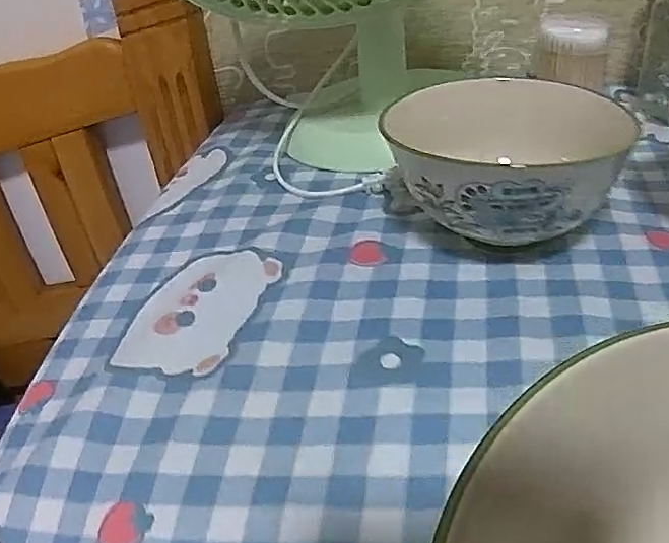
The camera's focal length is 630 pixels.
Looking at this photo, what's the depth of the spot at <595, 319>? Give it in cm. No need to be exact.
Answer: Roughly 26cm
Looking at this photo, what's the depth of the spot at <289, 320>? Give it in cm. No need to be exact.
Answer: Roughly 30cm
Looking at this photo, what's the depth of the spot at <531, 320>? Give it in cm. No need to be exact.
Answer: Roughly 27cm
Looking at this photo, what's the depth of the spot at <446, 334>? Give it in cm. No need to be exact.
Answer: Roughly 27cm
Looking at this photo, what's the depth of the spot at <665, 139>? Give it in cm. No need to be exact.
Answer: Roughly 42cm
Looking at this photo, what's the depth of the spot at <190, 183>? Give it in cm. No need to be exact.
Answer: Roughly 45cm
